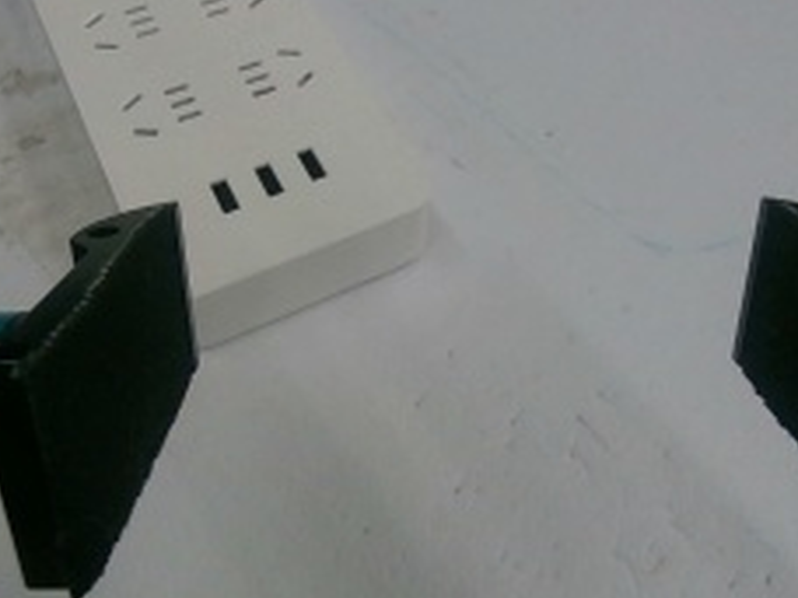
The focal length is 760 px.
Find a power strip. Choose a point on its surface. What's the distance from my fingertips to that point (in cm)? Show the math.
Where the fingertips would meet: pixel (465, 333), depth ≈ 11.2 cm
Power strip: pixel (239, 127), depth ≈ 23.5 cm
Forward = object depth − fingertip depth = 23.5 − 11.2 = 12.3 cm
Right of the fingertips ≈ -6.0 cm
Down from the fingertips ≈ -5.7 cm
Straight-line distance = √(forward² + right² + down²) = √(12.3² + (-6.0)² + (-5.7)²) = 14.8 cm
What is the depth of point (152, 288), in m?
0.099
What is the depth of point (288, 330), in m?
0.233
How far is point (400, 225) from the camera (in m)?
0.226
